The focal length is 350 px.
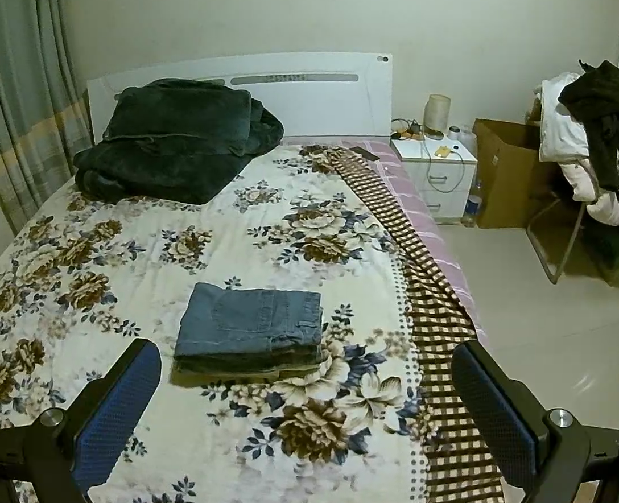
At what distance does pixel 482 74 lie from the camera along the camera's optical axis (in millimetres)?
1681

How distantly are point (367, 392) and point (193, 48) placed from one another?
1.929m

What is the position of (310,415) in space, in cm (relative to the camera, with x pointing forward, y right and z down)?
(71.7, 0.4, 36.3)

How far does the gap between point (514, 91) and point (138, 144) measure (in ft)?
7.071

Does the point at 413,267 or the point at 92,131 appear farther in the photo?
the point at 92,131

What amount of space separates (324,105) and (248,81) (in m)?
0.434

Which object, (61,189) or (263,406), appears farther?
(61,189)

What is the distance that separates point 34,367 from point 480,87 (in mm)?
2451

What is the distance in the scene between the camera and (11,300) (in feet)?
3.069

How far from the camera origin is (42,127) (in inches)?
57.22

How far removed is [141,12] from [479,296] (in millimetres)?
2451

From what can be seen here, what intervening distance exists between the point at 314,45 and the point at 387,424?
1793 millimetres

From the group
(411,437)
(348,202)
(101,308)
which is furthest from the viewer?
(348,202)

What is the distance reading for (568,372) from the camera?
1226mm

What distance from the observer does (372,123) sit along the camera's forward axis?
184.5 centimetres

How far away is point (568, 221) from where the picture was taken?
6.102ft

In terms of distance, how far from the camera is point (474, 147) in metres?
1.842

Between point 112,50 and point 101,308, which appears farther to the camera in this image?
point 112,50

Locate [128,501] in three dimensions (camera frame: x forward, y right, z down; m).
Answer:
(0.539, -0.388, 0.546)

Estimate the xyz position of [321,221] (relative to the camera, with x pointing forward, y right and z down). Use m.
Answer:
(1.242, 0.041, -0.108)

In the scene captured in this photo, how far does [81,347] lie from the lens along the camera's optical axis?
0.826 metres

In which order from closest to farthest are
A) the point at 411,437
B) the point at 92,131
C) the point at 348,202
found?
the point at 411,437 → the point at 348,202 → the point at 92,131

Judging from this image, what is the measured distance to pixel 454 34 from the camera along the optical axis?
61.12 inches
